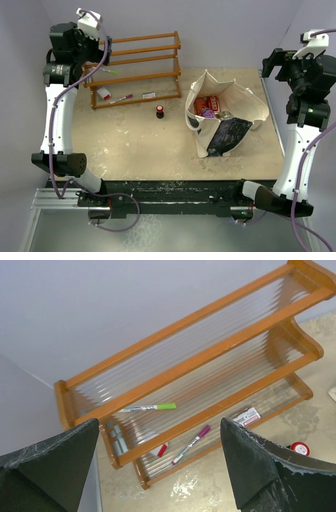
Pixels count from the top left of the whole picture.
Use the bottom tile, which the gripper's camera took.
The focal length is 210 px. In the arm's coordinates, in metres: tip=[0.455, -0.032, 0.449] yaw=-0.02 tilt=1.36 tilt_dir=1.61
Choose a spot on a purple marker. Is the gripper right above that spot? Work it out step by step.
Purple marker: pixel (191, 443)
Where the gripper would land: (204, 480)
Offset right in the image ~ -0.030 m
Offset up in the image ~ 0.088 m
Image right, in the arm's axes = (cos(yaw), sin(yaw)) = (cos(-0.02), sin(-0.02)) = (1.000, -0.020)
Image up, in the arm's axes = (-sin(yaw), cos(yaw)) = (0.020, 1.000)
Move = offset right * image right + offset up * image up = -0.030 * (1.000, -0.020) + 0.088 * (0.020, 1.000) = (-0.028, 0.089) m
New position = tip + move = (0.455, -0.032) + (-0.028, 0.089) = (0.427, 0.057) m
Length of the move = sqrt((-0.028)**2 + 0.089**2) = 0.093 m
Lined up (within 0.02 m)? 0.093 >= 0.02, so no
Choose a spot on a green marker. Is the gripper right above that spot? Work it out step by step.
Green marker: pixel (152, 407)
Where the gripper would land: (204, 480)
Offset right in the image ~ -0.092 m
Offset up in the image ~ 0.135 m
Image right, in the arm's axes = (cos(yaw), sin(yaw)) = (cos(-0.02), sin(-0.02)) = (1.000, -0.020)
Image up, in the arm's axes = (-sin(yaw), cos(yaw)) = (0.020, 1.000)
Move = offset right * image right + offset up * image up = -0.092 * (1.000, -0.020) + 0.135 * (0.020, 1.000) = (-0.089, 0.137) m
New position = tip + move = (0.455, -0.032) + (-0.089, 0.137) = (0.366, 0.105) m
Length of the move = sqrt((-0.089)**2 + 0.137**2) = 0.163 m
Lined up (within 0.02 m)? 0.163 >= 0.02, so no
